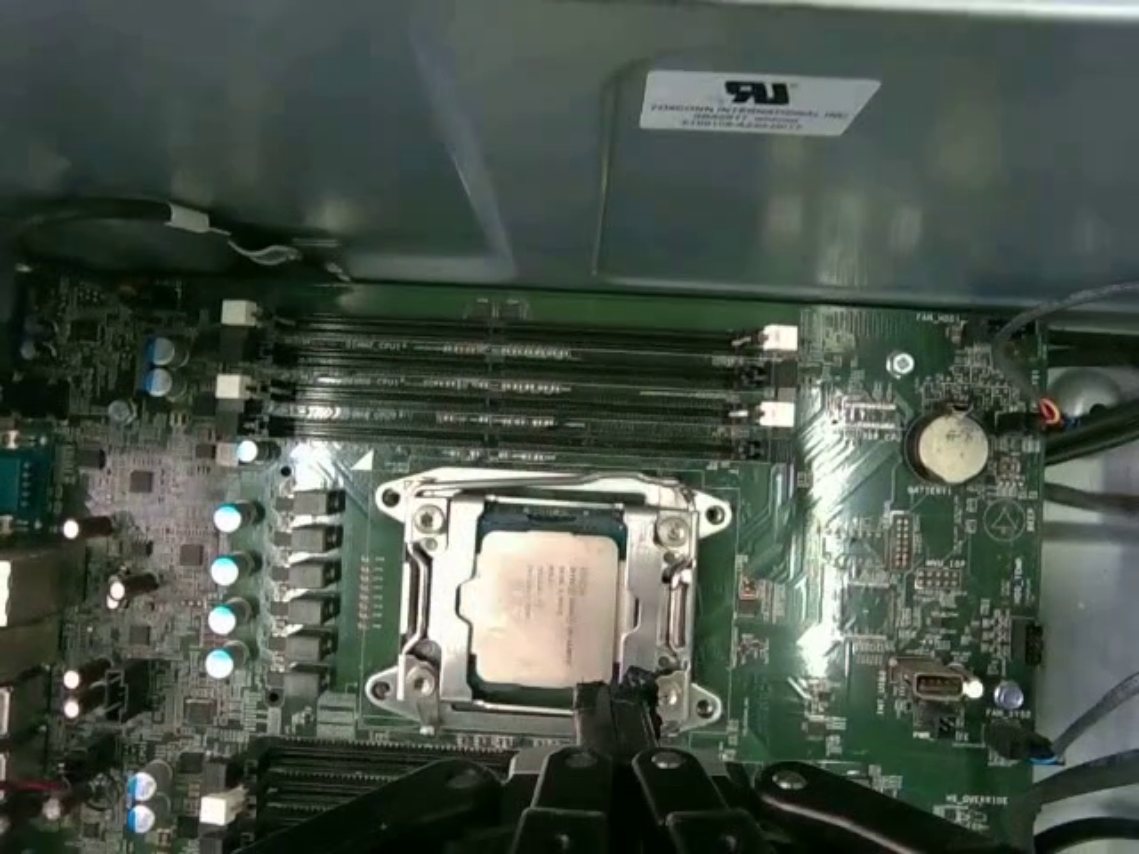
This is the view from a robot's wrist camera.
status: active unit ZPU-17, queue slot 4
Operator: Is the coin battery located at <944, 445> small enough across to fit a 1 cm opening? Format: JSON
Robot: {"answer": false}
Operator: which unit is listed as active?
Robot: the active unit is ZPU-17.
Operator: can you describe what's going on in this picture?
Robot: a black gripper is reaching in over the inside of an open computer, with its tips near the lower edge of the metal frame around the chip.
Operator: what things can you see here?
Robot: there's a green circuit board with a processor in a metal frame, memory slots, a round coin battery, capacitors, some cables, a metal case wall with a white label, and a black gripper.
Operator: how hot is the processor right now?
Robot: i can't tell its temperature from a photo.
